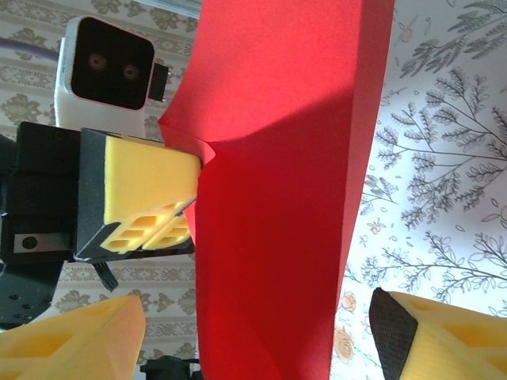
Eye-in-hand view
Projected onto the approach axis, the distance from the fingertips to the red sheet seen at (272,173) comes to 1.2 in.
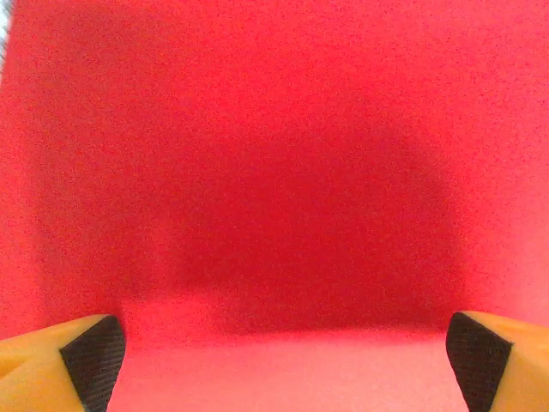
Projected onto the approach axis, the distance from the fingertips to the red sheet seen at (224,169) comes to 0.8 in.
